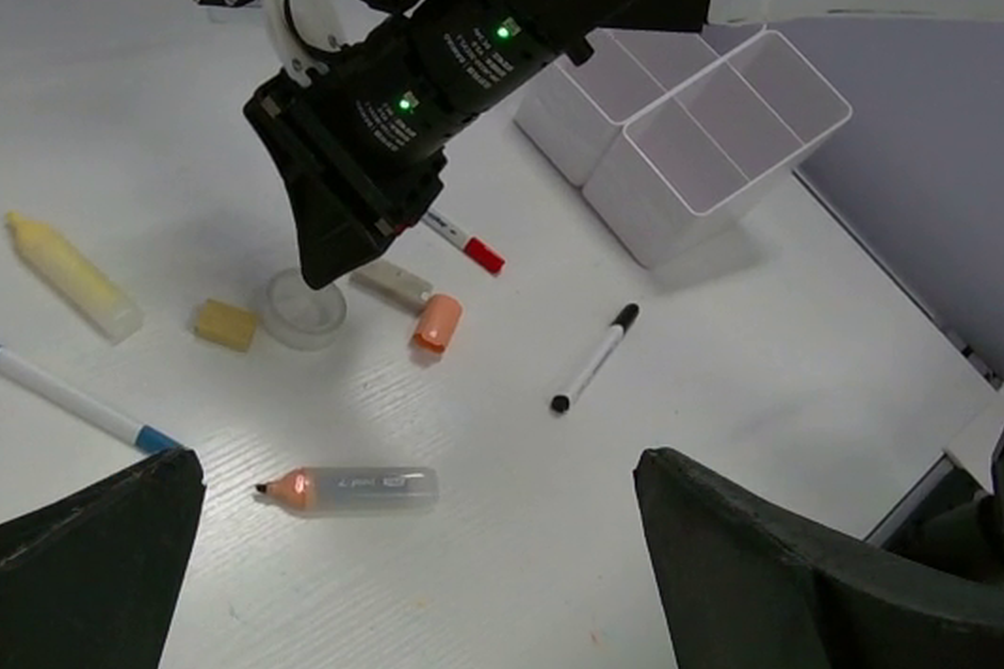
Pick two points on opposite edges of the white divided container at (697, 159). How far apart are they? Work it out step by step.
Real size ≈ 19.8 cm
Opposite edges: (612, 229), (811, 66)
Apparent size = sqrt((811 - 612)^2 + (229 - 66)^2) = 257 px
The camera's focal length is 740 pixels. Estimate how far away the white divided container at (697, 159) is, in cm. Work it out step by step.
Distance = focal length * real size / apparent size = 740 * 19.8 / 257 = 57.0 cm
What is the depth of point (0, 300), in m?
0.41
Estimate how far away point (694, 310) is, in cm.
59.2
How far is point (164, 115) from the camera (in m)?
0.51
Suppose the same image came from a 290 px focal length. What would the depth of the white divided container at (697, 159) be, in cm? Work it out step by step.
Distance = focal length * real size / apparent size = 290 * 19.8 / 257 = 22.3 cm
